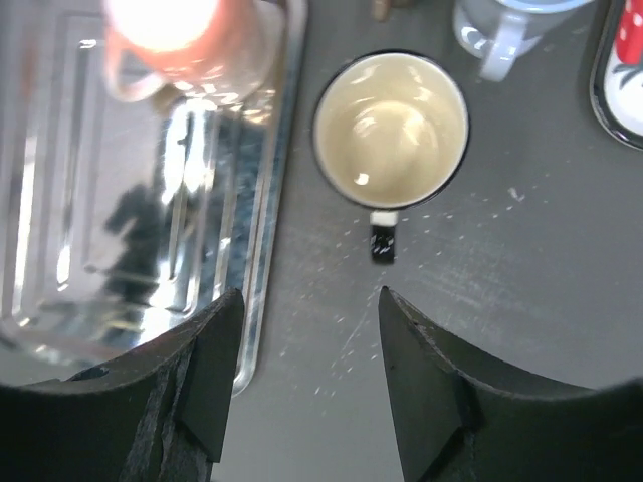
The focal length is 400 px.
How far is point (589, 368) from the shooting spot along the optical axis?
11.46 inches

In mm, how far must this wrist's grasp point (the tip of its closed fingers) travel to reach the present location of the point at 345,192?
93

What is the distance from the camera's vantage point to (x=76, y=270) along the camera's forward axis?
354 mm

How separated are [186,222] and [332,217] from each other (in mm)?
125

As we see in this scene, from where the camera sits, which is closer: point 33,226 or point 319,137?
point 319,137

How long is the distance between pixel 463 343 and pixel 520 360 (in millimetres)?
245

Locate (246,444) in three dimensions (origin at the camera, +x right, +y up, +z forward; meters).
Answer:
(-0.065, -0.174, 0.340)

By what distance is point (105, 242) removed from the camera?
13.68 inches

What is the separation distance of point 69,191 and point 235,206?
6.20 inches

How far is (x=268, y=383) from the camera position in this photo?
1.092 feet

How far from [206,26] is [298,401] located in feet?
0.93

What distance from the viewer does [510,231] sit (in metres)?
0.29

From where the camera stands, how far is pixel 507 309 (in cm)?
29.8

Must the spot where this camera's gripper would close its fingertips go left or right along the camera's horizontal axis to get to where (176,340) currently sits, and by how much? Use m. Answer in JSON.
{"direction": "left", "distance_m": 0.031}

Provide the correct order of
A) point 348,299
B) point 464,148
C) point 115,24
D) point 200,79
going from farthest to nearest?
point 348,299, point 200,79, point 115,24, point 464,148

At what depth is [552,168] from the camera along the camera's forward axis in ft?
0.94

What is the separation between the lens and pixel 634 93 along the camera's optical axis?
270 mm

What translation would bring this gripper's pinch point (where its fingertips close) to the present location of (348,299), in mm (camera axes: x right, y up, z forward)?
(25, -24, 168)

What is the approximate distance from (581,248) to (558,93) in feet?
0.38

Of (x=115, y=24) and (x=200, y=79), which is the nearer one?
(x=115, y=24)

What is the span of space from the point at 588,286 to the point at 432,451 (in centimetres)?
26.9

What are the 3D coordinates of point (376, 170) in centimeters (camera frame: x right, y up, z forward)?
(4.3, 5.7, 30.5)

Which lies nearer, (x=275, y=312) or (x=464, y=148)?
(x=464, y=148)

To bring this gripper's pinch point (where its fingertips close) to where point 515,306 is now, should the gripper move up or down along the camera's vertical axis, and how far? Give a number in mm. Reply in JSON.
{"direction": "down", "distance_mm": 27}

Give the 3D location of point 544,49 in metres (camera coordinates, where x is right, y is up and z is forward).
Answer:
(0.162, 0.141, 0.282)

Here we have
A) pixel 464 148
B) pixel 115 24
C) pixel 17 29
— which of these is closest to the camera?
pixel 464 148

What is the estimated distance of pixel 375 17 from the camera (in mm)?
298
